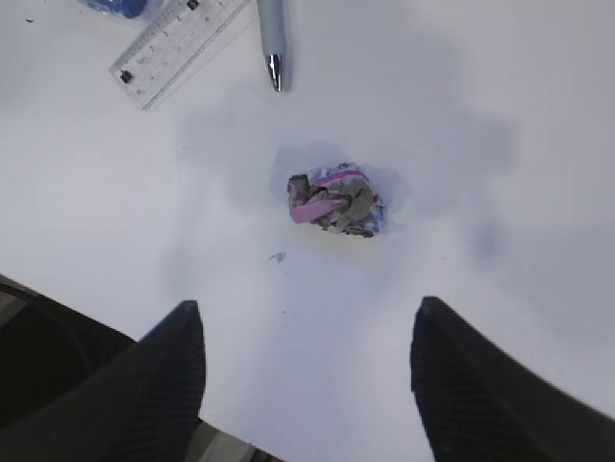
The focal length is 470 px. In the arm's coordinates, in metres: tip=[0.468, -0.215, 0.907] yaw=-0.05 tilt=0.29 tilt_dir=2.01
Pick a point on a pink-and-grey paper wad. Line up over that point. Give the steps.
Pink-and-grey paper wad: at (332, 200)
Where the gripper would land: (329, 231)
Error right in the image ≈ 0.001 m
Error up in the image ≈ 0.015 m
Image right, in the arm's axes = (cos(yaw), sin(yaw)) = (cos(-0.05), sin(-0.05)) = (0.999, -0.050)
Image up, in the arm's axes = (-sin(yaw), cos(yaw)) = (0.050, 0.999)
Move = error right * image right + error up * image up = 0.001 * (0.999, -0.050) + 0.015 * (0.050, 0.999) = (0.002, 0.015) m
New position = tip + move = (0.468, -0.215) + (0.002, 0.015) = (0.470, -0.200) m
Length of the move = sqrt(0.002^2 + 0.015^2) = 0.015 m
Lined up before the move (within 0.02 m)? 0.015 < 0.02, so yes
